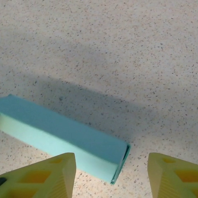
1. Looking down from my wrist, is the paper box at column 59, row 134 off to my left? Write 1 for yes and 0 for no.
1
2. Along the direction of approach, how far does the paper box at column 59, row 134 lie ahead of the tips? A rough figure will do.
6cm
